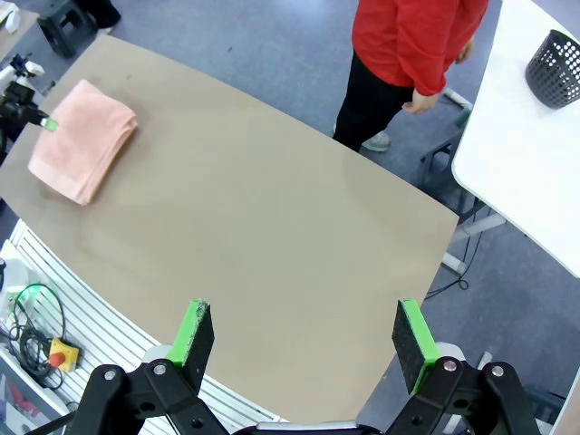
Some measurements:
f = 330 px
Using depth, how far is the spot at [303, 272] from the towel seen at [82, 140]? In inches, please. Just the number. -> 24.0
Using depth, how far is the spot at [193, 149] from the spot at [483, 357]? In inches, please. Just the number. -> 68.9
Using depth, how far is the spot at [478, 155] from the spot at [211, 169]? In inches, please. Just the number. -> 27.2
